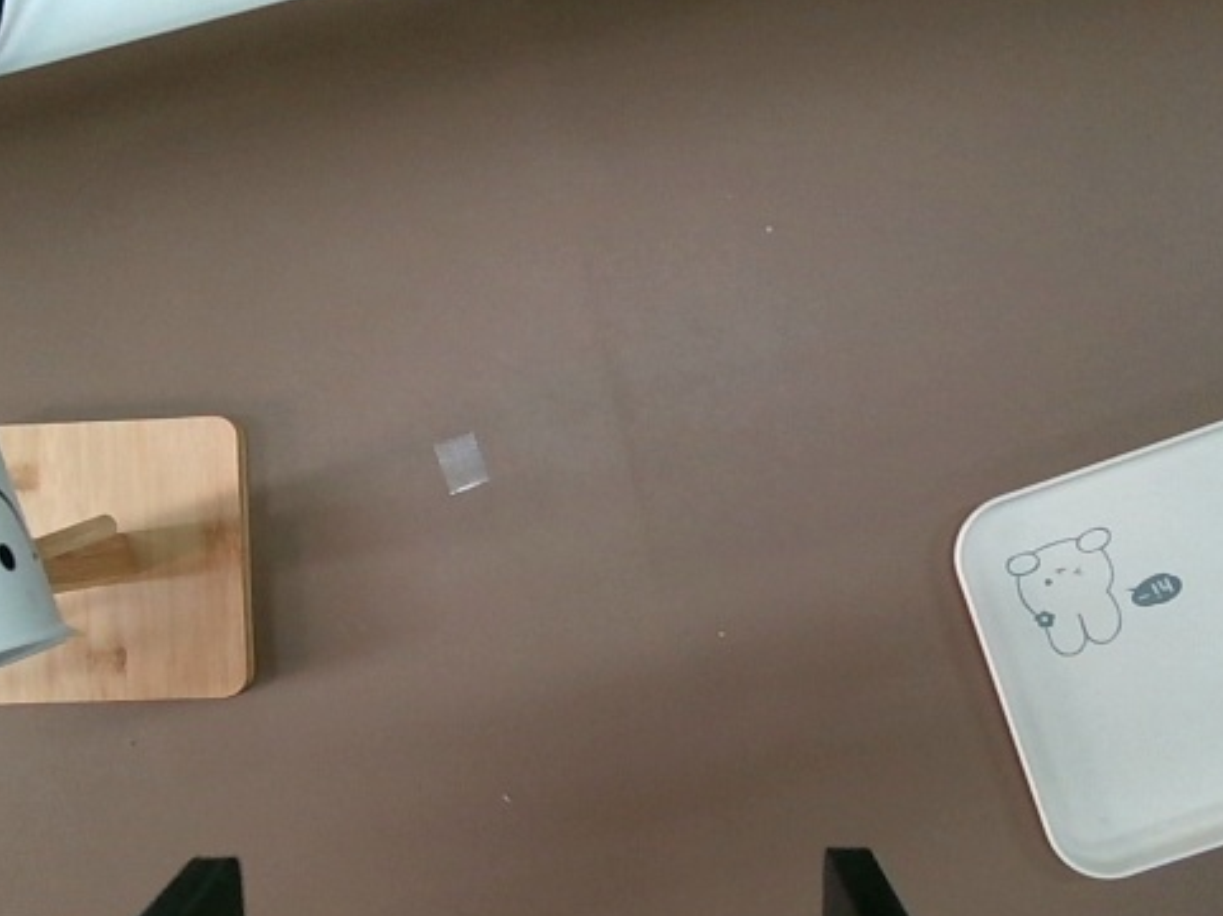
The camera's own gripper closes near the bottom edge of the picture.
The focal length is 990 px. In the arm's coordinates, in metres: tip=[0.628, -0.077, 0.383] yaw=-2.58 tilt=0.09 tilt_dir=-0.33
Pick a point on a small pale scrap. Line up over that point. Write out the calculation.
Small pale scrap: at (460, 460)
Where the gripper would land: (624, 600)
Offset right in the image: about -0.092 m
Offset up in the image: about 0.081 m
Image right, in the arm's axes = (cos(yaw), sin(yaw)) = (cos(-2.58), sin(-2.58)) = (-0.846, -0.533)
Image up, in the arm's axes = (-sin(yaw), cos(yaw)) = (0.533, -0.846)
Move = offset right * image right + offset up * image up = -0.092 * (-0.846, -0.533) + 0.081 * (0.533, -0.846) = (0.121, -0.019) m
Target = tip + move = (0.628, -0.077) + (0.121, -0.019) = (0.749, -0.096) m
Length of the move = sqrt(0.121^2 + (-0.019)^2) = 0.122 m
Lined up before moving (within 0.02 m)? 0.122 >= 0.02, so no
